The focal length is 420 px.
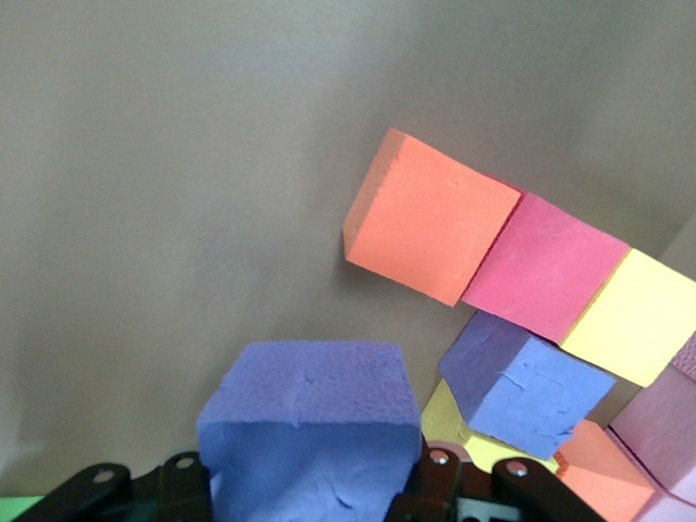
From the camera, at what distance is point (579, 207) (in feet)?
0.83

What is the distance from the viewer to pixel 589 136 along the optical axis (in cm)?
23.9

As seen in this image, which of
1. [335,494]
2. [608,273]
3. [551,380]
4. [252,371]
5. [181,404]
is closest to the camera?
[335,494]

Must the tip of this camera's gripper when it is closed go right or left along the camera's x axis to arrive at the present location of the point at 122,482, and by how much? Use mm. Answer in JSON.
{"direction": "left", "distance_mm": 47}

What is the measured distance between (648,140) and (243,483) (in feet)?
0.89

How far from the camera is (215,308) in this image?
0.869 feet

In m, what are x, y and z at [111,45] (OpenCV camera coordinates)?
(-0.123, -0.112, 0.214)

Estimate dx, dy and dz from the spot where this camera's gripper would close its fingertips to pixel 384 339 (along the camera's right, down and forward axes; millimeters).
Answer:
(33, -9, 114)

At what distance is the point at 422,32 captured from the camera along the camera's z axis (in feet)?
0.71

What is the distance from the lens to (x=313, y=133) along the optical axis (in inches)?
9.15

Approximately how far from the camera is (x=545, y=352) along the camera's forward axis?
0.694ft

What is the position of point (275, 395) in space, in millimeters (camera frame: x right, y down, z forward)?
(-21, 37, 116)

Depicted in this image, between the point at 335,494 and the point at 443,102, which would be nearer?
the point at 335,494

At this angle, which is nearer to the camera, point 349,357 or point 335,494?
point 335,494

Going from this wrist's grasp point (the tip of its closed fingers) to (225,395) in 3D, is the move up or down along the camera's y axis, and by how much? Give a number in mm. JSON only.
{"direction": "up", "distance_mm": 23}

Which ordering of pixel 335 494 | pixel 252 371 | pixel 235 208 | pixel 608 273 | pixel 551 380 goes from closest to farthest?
pixel 335 494 → pixel 252 371 → pixel 608 273 → pixel 551 380 → pixel 235 208

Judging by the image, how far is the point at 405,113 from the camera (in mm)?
231

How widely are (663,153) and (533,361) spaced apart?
149 mm

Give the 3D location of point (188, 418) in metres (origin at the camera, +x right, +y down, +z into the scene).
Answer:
(-0.113, 0.108, 0.292)

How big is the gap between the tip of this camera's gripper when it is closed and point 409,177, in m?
0.10

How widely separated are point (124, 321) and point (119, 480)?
7.15 inches

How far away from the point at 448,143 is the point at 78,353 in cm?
26.7

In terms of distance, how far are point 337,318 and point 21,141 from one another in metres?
0.20

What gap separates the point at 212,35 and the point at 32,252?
0.17 meters

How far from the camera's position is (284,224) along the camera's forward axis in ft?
0.82

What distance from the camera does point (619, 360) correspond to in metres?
0.21

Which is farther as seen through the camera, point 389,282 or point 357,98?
point 389,282
